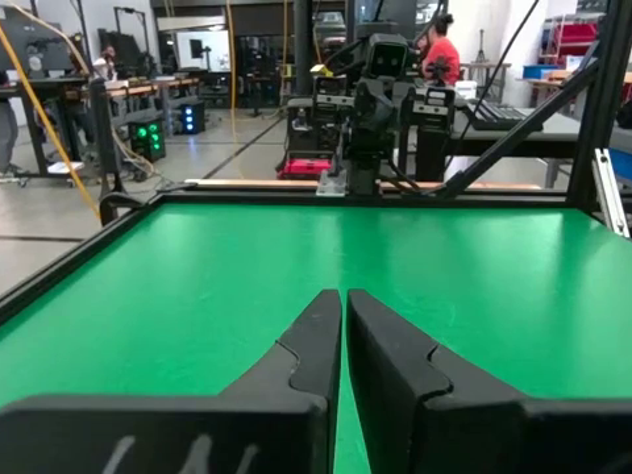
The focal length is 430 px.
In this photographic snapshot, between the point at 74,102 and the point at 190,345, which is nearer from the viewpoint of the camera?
the point at 190,345

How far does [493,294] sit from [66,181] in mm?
4326

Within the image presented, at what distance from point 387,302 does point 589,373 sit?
0.182m

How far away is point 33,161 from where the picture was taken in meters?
4.180

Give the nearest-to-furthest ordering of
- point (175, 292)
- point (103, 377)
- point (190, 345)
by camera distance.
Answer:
point (103, 377)
point (190, 345)
point (175, 292)

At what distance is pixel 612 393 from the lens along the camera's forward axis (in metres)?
0.318

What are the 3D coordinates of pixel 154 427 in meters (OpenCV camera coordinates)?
(-0.013, 0.016, 0.035)

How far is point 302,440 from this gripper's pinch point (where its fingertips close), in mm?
74

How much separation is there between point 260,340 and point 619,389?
287mm

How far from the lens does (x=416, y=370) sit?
0.066 meters

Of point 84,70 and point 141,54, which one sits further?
point 141,54

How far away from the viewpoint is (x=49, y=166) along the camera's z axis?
13.016 ft

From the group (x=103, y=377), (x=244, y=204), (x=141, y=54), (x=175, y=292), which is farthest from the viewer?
(x=141, y=54)

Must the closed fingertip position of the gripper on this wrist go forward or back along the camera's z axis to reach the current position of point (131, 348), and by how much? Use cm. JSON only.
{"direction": "forward", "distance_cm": 26.8}

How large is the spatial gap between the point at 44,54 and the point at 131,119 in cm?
83.0

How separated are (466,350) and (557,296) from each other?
0.496ft

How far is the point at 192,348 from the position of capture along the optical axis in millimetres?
377

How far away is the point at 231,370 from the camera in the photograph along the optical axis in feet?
1.142

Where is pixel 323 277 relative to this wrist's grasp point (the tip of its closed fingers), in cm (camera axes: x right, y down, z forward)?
(0.1, 2.7, 38.9)

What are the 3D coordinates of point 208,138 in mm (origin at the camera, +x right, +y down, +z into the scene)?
(-1281, -1167, 5055)

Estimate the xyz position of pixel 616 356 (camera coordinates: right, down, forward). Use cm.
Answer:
(25.1, 10.0, 35.8)

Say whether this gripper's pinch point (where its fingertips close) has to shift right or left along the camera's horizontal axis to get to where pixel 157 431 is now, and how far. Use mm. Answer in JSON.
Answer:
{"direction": "left", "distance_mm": 20}

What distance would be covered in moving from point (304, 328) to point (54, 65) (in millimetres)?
4403

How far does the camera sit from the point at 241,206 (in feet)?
2.474

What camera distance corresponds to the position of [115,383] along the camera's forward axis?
0.334m

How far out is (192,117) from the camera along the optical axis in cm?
484.6

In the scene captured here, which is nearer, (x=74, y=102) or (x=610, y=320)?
(x=610, y=320)
